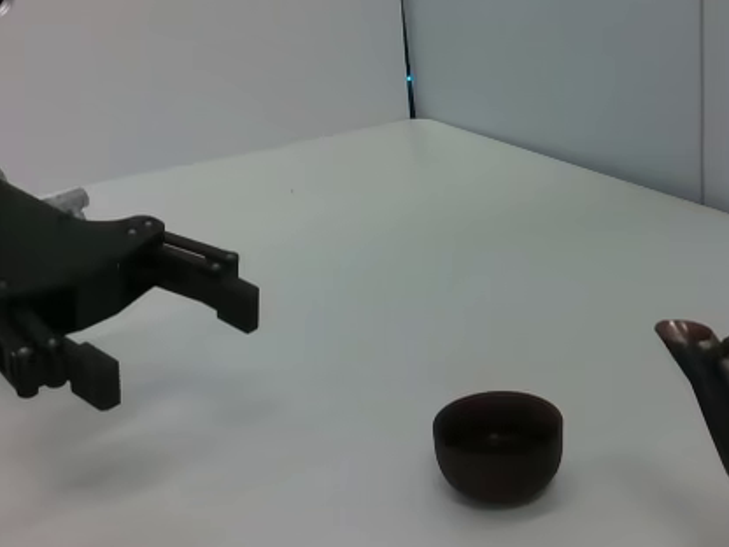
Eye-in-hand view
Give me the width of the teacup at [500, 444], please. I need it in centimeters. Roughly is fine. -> 5 cm.
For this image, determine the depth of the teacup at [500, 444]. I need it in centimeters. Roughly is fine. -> 43 cm.
